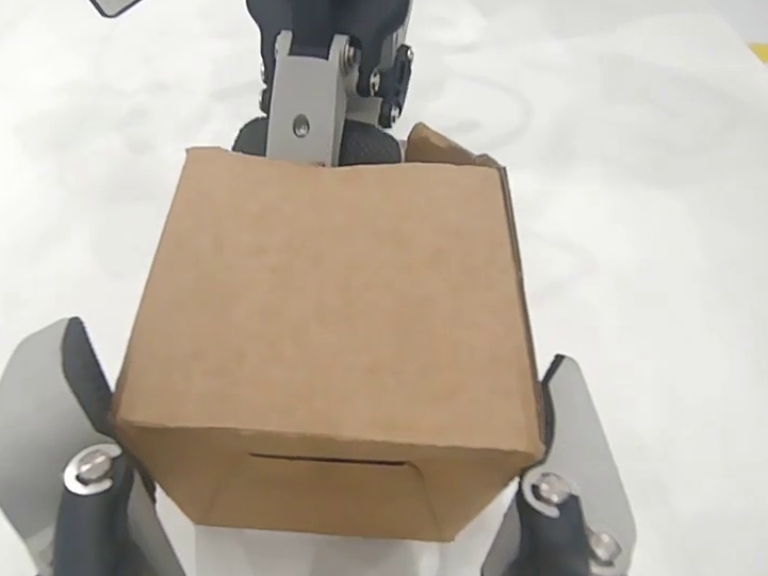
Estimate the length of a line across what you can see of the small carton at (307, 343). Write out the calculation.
True size ≈ 7.7 cm
Endpoints: (131, 332), (533, 359)
Size in pixels = √((533 - 131)² + (359 - 332)²) = 403 px
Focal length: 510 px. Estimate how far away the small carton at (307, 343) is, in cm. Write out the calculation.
Distance from the camera = focal length × true size / size in pixels = 510 × 7.7 / 403 = 9.7 cm
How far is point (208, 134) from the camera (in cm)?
25.8
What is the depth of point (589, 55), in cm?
30.9
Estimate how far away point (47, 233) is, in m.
0.222
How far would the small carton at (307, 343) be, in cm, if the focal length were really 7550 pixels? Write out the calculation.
Distance from the camera = focal length × true size / size in pixels = 7550 × 7.7 / 403 = 144.3 cm
